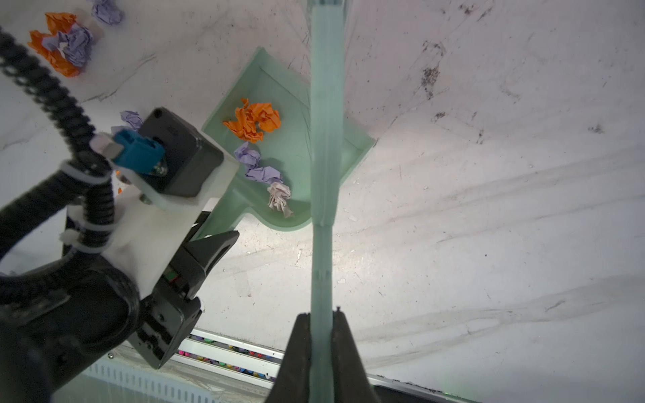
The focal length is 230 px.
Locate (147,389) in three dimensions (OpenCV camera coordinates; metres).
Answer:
(-0.257, 0.275, 0.342)

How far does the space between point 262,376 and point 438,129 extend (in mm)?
371

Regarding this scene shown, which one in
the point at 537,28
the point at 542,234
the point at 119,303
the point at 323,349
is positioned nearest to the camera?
the point at 323,349

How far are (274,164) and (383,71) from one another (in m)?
0.141

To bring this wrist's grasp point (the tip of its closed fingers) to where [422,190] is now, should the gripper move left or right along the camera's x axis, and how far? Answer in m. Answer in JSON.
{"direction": "right", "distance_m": 0.111}

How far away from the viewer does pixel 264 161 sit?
248mm

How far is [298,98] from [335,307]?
23.0cm

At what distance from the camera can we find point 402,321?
26.6cm

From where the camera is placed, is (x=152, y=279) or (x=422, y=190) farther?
(x=422, y=190)

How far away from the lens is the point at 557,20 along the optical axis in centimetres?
19.9

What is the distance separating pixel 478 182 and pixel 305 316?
22.6 cm

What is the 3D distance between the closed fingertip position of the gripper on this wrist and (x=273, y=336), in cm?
24.1

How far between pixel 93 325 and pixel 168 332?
3.7 cm

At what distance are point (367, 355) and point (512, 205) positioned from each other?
0.227 m

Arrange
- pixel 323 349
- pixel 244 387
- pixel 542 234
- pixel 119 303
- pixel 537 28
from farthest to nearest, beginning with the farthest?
1. pixel 244 387
2. pixel 542 234
3. pixel 537 28
4. pixel 119 303
5. pixel 323 349

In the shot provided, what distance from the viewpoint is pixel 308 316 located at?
0.087m

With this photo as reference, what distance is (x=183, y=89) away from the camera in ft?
0.847

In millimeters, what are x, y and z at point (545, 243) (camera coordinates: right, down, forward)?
(230, 46, 230)

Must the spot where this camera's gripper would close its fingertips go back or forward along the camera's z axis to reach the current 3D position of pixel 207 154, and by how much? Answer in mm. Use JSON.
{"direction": "forward", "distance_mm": 21}

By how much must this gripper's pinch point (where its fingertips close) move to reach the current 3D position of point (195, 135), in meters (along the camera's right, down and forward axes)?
(-0.058, -0.077, 0.015)

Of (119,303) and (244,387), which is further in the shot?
(244,387)

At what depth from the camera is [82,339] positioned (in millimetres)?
111

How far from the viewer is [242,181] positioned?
242mm

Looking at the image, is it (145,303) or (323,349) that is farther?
(145,303)

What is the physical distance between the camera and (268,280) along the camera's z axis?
11.13 inches

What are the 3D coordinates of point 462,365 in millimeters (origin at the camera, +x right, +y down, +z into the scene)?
(168, 186, 264)

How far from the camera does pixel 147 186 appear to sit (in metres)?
0.104
